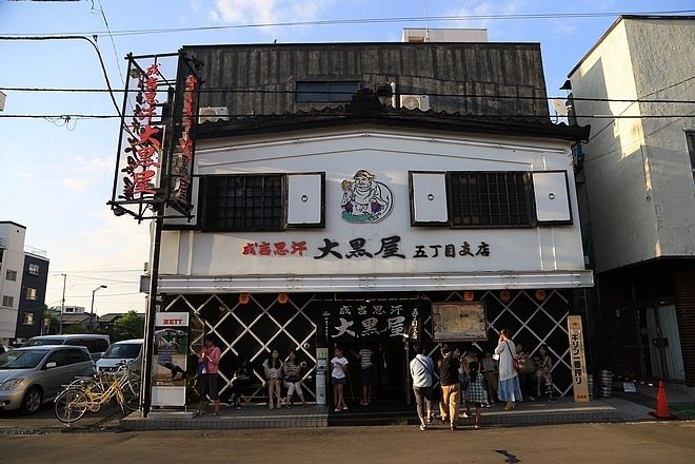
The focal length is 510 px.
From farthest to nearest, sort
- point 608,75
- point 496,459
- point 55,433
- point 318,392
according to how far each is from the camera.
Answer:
point 608,75, point 318,392, point 55,433, point 496,459

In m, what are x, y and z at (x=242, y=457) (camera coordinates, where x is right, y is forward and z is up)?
(-1.77, 8.66, -3.80)

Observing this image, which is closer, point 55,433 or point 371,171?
point 55,433

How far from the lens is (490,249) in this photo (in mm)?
13625

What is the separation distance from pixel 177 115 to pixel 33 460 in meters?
8.03

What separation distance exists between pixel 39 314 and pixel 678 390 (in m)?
59.0

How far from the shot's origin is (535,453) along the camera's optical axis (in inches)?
334

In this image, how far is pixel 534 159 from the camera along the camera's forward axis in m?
14.3

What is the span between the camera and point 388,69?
758 inches

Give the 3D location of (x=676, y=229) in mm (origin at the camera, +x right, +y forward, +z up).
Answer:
(9053, 14094, 72)

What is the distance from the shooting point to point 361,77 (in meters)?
19.2

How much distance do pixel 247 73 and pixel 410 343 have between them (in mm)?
11891

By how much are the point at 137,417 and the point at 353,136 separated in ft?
29.2

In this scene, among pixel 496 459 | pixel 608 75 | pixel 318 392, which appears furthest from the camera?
pixel 608 75

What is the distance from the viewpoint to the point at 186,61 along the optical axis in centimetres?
1326

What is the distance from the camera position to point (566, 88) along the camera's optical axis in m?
20.2

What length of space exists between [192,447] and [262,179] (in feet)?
23.5

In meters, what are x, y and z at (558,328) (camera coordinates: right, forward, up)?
(5.72, 13.89, -2.61)

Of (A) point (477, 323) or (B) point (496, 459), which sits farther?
(A) point (477, 323)

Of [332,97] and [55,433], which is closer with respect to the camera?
[55,433]

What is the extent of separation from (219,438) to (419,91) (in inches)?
541

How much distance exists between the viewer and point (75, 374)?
1548 cm

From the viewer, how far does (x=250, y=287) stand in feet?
42.4
